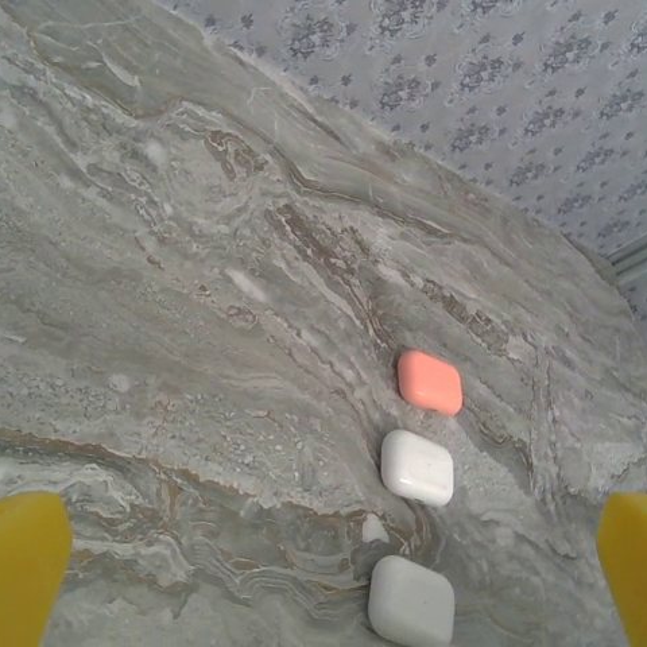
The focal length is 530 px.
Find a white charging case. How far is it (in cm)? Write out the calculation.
Pixel: (415, 464)
Endpoints: (407, 498), (427, 439)
Size in the image = √((427 − 407)² + (498 − 439)²) = 62 px
True size ≈ 4.3 cm
Distance from the camera = focal length × true size / size in the image = 530 × 4.3 / 62 = 36.8 cm
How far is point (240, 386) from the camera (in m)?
0.320
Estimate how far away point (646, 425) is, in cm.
65.5
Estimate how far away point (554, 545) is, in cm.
43.8
